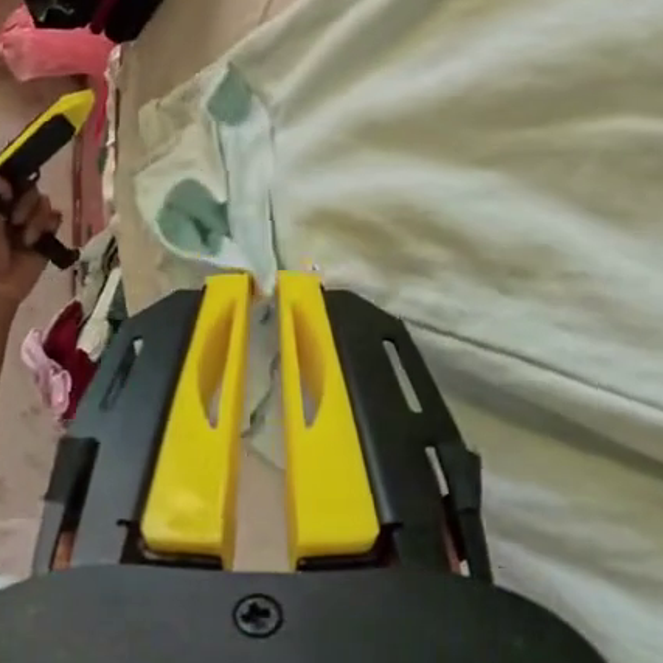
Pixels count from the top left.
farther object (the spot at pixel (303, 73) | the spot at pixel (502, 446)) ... spot at pixel (303, 73)
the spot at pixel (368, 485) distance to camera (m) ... 0.072
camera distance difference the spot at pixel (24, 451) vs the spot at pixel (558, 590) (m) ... 1.896
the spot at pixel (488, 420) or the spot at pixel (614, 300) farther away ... spot at pixel (488, 420)
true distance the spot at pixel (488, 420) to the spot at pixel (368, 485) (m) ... 0.087
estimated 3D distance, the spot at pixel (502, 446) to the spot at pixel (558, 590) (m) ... 0.054
